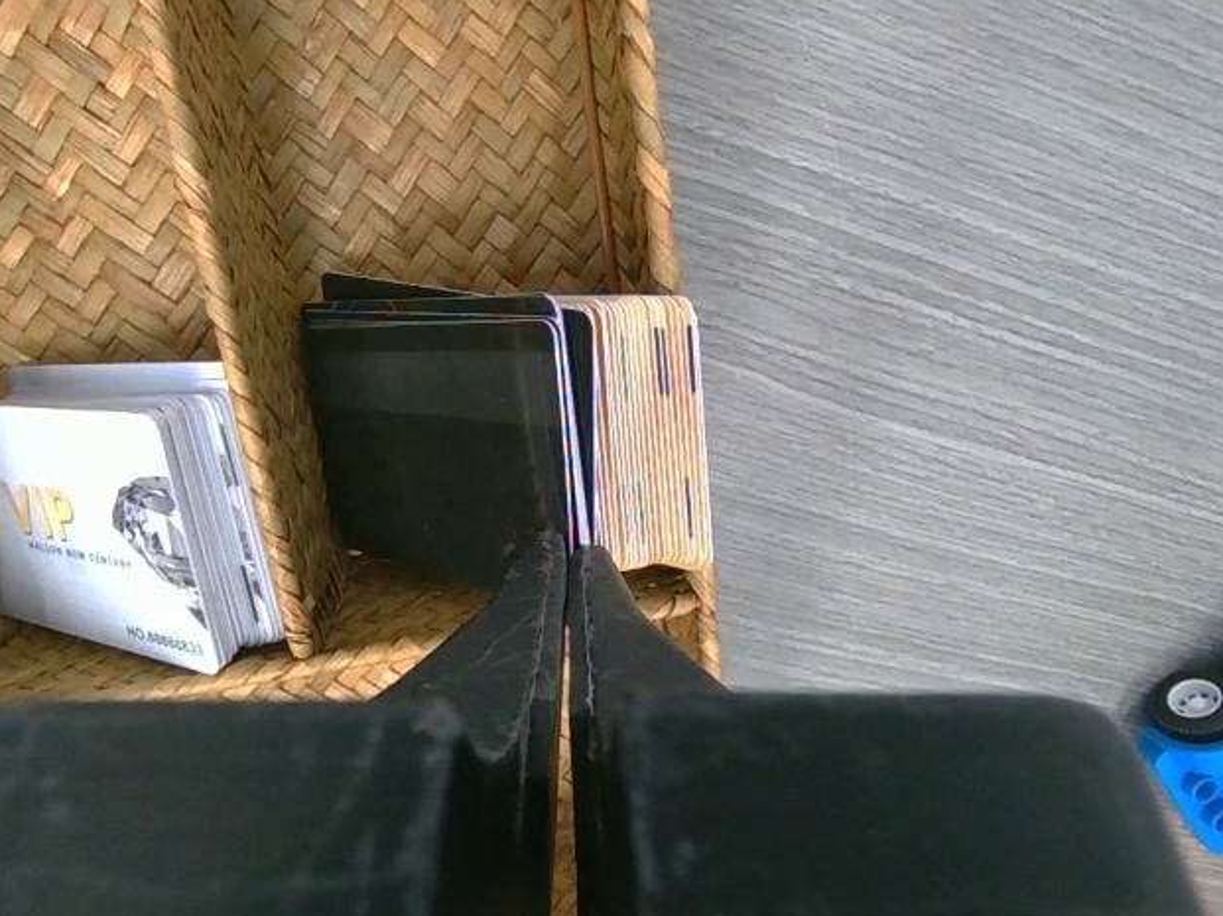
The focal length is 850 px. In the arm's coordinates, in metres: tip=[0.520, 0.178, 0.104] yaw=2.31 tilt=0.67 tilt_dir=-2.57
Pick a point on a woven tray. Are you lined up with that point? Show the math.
Woven tray: pixel (71, 168)
Where the gripper would land if it went straight down: (556, 526)
Error right in the picture: about -0.108 m
Error up in the picture: about 0.071 m
Picture right, in the arm's axes = (cos(yaw), sin(yaw)) = (cos(2.31), sin(2.31)) = (-0.674, 0.739)
Picture up, in the arm's axes = (-sin(yaw), cos(yaw)) = (-0.739, -0.674)
Move = error right * picture right + error up * picture up = -0.108 * (-0.674, 0.739) + 0.071 * (-0.739, -0.674) = (0.020, -0.128) m
Goal = tip + move = (0.520, 0.178) + (0.020, -0.128) = (0.540, 0.050) m
Length of the move = sqrt(0.020^2 + (-0.128)^2) = 0.130 m
Lined up (within 0.02 m)? 0.130 >= 0.02, so no
